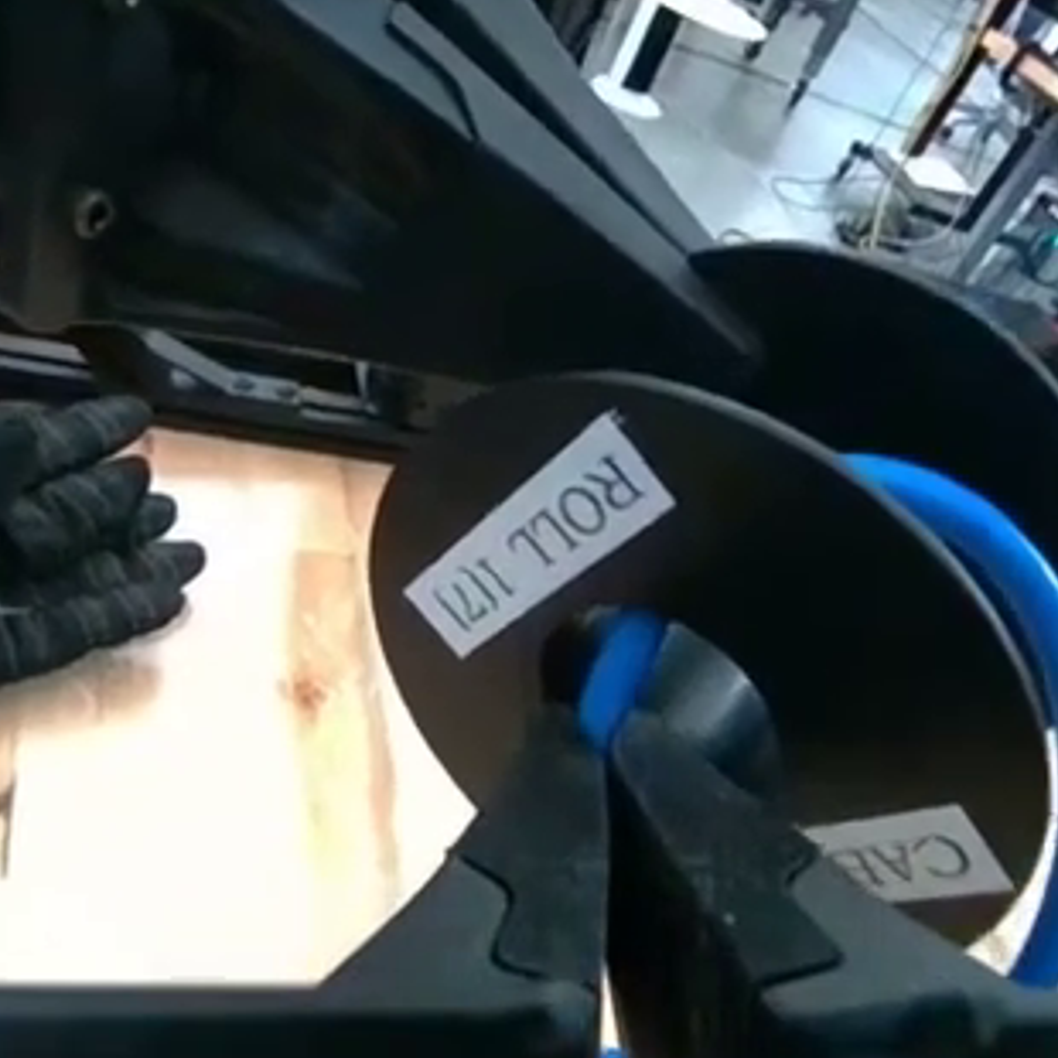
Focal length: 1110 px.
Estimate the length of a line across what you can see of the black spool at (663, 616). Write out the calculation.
Physical size ≈ 6.5 cm
Opposite edges: (372, 531), (1040, 728)
Size in the image = sqrt((1040 - 372)^2 + (728 - 531)^2) = 696 px
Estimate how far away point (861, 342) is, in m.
0.109
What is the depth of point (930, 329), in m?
0.104
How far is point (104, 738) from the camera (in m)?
0.379
